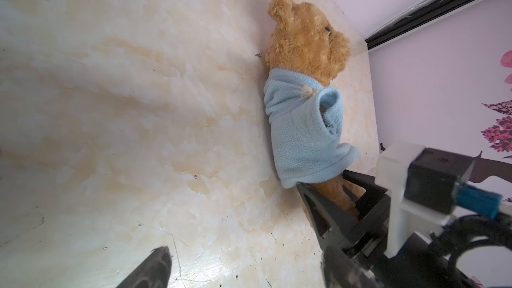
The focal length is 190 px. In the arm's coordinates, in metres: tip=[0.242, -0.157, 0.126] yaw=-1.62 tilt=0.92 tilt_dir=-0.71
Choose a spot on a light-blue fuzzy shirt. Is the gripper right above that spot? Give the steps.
Light-blue fuzzy shirt: at (312, 157)
Spot straight below the gripper: (167, 228)
Offset right in the image ≈ 0.144 m
Offset up in the image ≈ 0.069 m
Image right, in the arm's axes = (cos(yaw), sin(yaw)) = (cos(-1.62), sin(-1.62)) = (-0.049, -0.999)
Image up, in the arm's axes = (-sin(yaw), cos(yaw)) = (0.999, -0.049)
Move = offset right × image right + offset up × image up = 0.144 × (-0.049, -0.999) + 0.069 × (0.999, -0.049) = (0.062, -0.147) m
Target = tip + move = (0.242, -0.157) + (0.062, -0.147) = (0.304, -0.304) m
Length of the move = √(0.062² + (-0.147)²) = 0.160 m
Lined up (within 0.02 m)? 0.160 ≥ 0.02, so no
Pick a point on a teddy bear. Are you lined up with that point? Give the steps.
Teddy bear: at (308, 53)
Spot straight below the gripper: (167, 228)
Offset right in the image ≈ 0.146 m
Offset up in the image ≈ 0.202 m
Image right, in the arm's axes = (cos(yaw), sin(yaw)) = (cos(-1.62), sin(-1.62)) = (-0.049, -0.999)
Image up, in the arm's axes = (-sin(yaw), cos(yaw)) = (0.999, -0.049)
Move = offset right × image right + offset up × image up = 0.146 × (-0.049, -0.999) + 0.202 × (0.999, -0.049) = (0.195, -0.156) m
Target = tip + move = (0.242, -0.157) + (0.195, -0.156) = (0.437, -0.313) m
Length of the move = √(0.195² + (-0.156)²) = 0.250 m
Lined up (within 0.02 m)? 0.250 ≥ 0.02, so no
